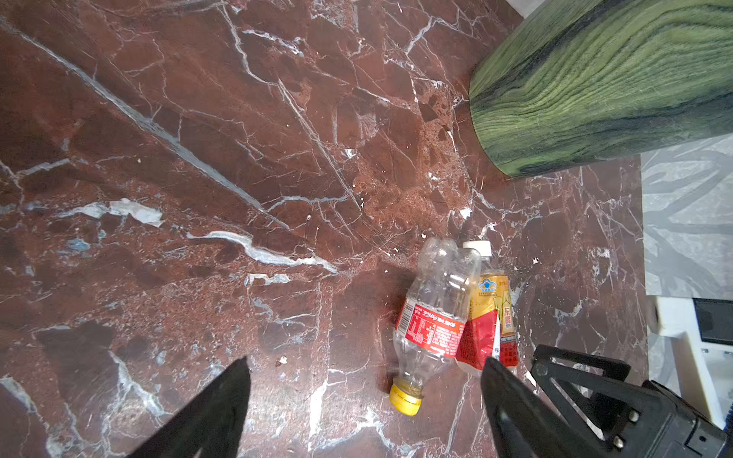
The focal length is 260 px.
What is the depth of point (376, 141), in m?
0.289
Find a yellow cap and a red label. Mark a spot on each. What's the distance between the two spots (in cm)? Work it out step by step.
Yellow cap: pixel (406, 403), depth ~ 24.0 cm
Red label: pixel (433, 331), depth ~ 23.1 cm
Gap in the image plane ~ 7.0 cm
Depth gap = 24.0 - 23.1 = 0.9 cm
Distance = sqrt(gap in the image plane**2 + depth gap**2) = sqrt(7.0**2 + 0.9**2) = 7.1 cm
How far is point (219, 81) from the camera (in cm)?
22.2
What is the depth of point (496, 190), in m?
0.374
